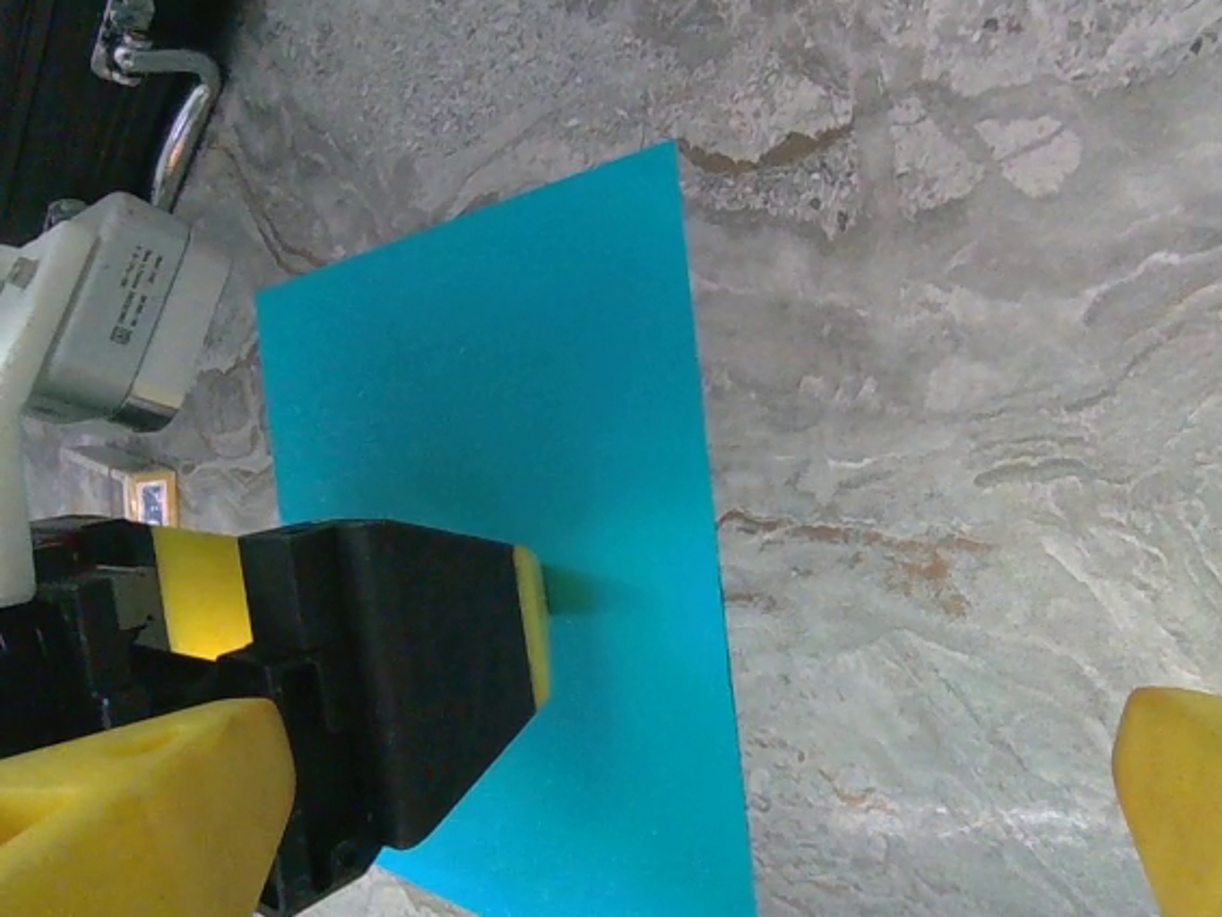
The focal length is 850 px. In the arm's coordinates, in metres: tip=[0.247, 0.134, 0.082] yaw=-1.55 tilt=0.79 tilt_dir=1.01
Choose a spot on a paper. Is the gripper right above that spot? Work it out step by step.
Paper: pixel (487, 377)
Where the gripper would land: (957, 603)
Error right in the image ≈ -0.125 m
Error up in the image ≈ 0.042 m
Image right, in the arm's axes = (cos(yaw), sin(yaw)) = (cos(-1.55), sin(-1.55)) = (0.021, -1.000)
Image up, in the arm's axes = (-sin(yaw), cos(yaw)) = (1.000, 0.021)
Move = error right * image right + error up * image up = -0.125 * (0.021, -1.000) + 0.042 * (1.000, 0.021) = (0.039, 0.126) m
Target = tip + move = (0.247, 0.134) + (0.039, 0.126) = (0.286, 0.260) m
Length of the move = sqrt(0.039^2 + 0.126^2) = 0.132 m
Lined up (within 0.02 m)? 0.132 >= 0.02, so no
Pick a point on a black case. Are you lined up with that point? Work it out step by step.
Black case: pixel (78, 135)
Where the gripper would land: (957, 603)
Error right in the image ≈ -0.298 m
Error up in the image ≈ 0.131 m
Image right, in the arm's axes = (cos(yaw), sin(yaw)) = (cos(-1.55), sin(-1.55)) = (0.021, -1.000)
Image up, in the arm's axes = (-sin(yaw), cos(yaw)) = (1.000, 0.021)
Move = error right * image right + error up * image up = -0.298 * (0.021, -1.000) + 0.131 * (1.000, 0.021) = (0.125, 0.301) m
Target = tip + move = (0.247, 0.134) + (0.125, 0.301) = (0.372, 0.435) m
Length of the move = sqrt(0.125^2 + 0.301^2) = 0.326 m
Lined up (within 0.02 m)? 0.326 >= 0.02, so no
